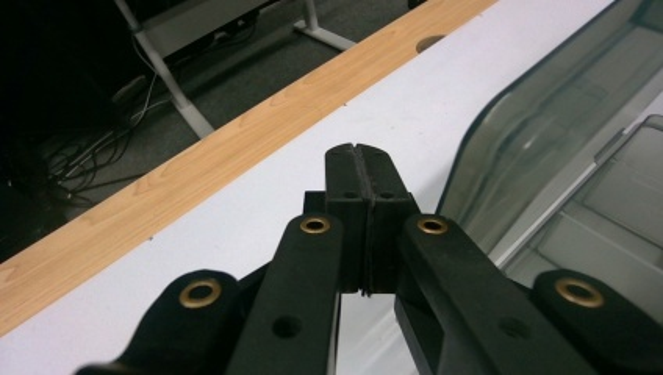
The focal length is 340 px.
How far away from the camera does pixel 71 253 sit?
29.0cm

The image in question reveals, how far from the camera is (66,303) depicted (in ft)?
0.778

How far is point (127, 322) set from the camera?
22.1cm

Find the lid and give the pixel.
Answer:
(546, 133)

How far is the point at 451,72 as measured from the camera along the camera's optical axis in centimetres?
32.3

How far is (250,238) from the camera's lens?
0.805 feet

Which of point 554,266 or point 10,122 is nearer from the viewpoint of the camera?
point 554,266

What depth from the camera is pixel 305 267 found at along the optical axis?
6.5 centimetres

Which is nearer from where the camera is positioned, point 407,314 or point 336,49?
point 407,314

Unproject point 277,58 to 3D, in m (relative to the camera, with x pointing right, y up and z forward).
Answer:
(-0.270, 0.645, 1.689)

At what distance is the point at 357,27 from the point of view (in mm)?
1719

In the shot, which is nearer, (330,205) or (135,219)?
(330,205)

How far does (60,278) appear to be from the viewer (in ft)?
0.903

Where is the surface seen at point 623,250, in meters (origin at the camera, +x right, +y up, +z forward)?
(0.134, -0.029, 0.155)

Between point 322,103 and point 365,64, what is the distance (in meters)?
0.078

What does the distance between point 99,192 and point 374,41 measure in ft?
4.328

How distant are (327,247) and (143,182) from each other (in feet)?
1.049

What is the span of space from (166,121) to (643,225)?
1656 mm
